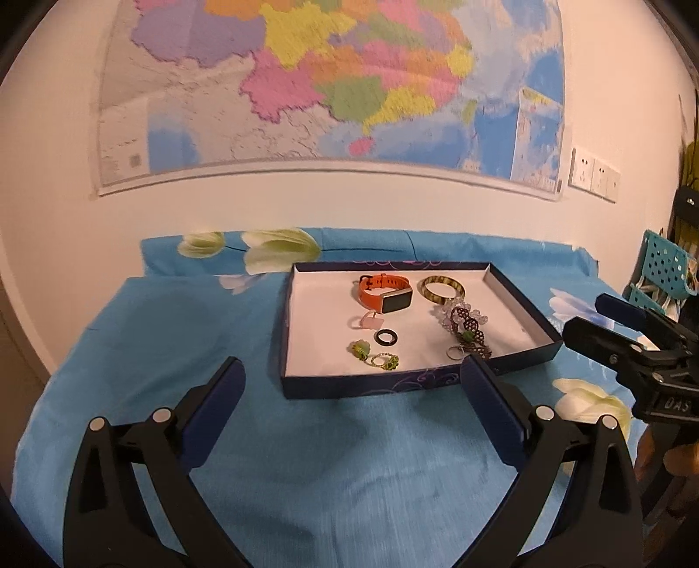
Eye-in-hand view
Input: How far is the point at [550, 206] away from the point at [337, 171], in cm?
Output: 44.3 centimeters
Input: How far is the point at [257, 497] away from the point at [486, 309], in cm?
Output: 33.2 centimeters
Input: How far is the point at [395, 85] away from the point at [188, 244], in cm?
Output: 41.1 centimeters
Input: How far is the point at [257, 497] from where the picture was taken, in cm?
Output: 12.7 centimeters
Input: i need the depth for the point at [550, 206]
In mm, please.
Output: 437 millimeters
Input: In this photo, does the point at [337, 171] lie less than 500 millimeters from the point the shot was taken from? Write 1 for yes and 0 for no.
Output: 1
